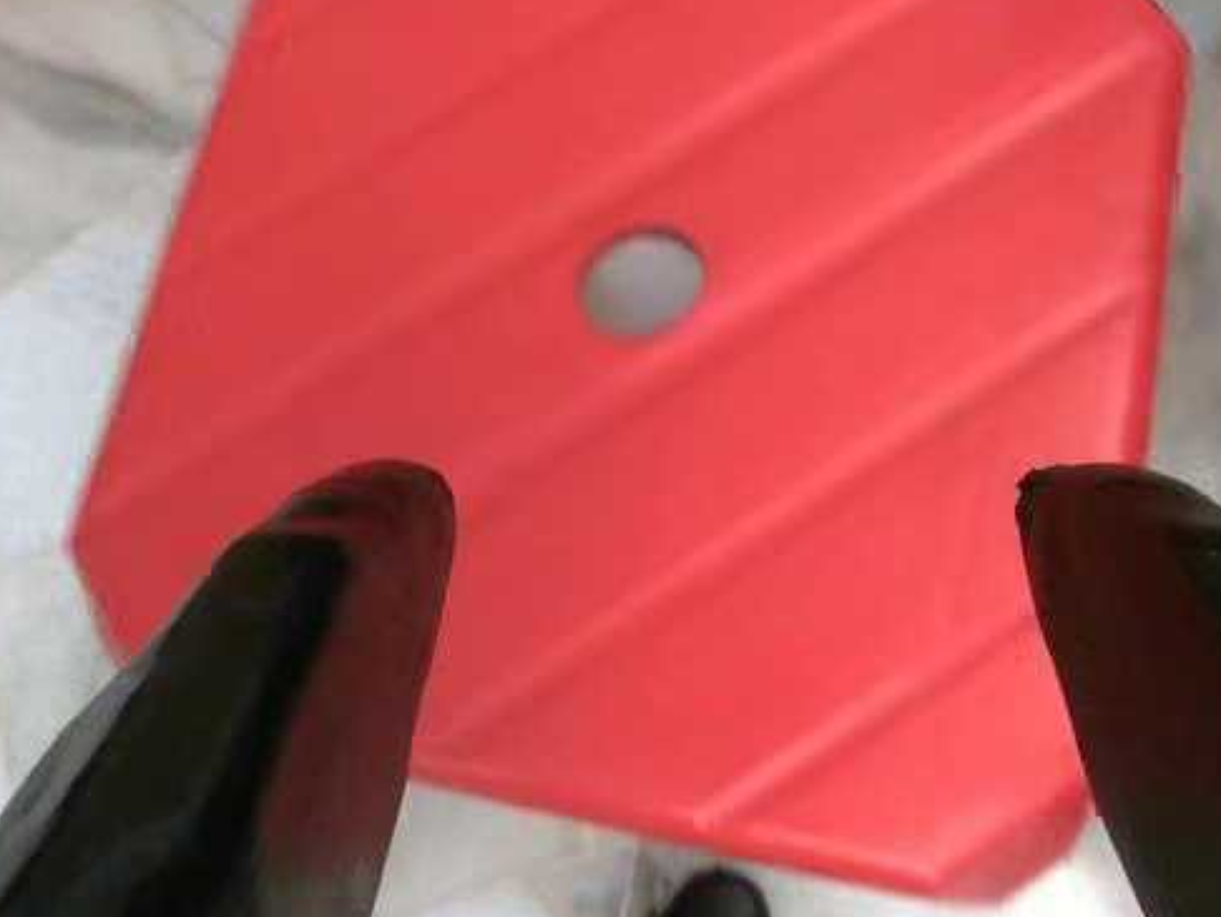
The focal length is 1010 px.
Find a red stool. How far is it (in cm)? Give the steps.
Pixel: (646, 104)
Opposite edges: (159, 267), (1148, 431)
Apparent size = √((1148 − 159)² + (431 − 267)²) = 1003 px
Physical size ≈ 26.0 cm
Distance from the camera = focal length × physical size ÷ apparent size = 1010 × 26.0 ÷ 1003 = 26.2 cm
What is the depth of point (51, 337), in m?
0.76
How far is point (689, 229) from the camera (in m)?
0.26
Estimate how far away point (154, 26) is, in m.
0.82
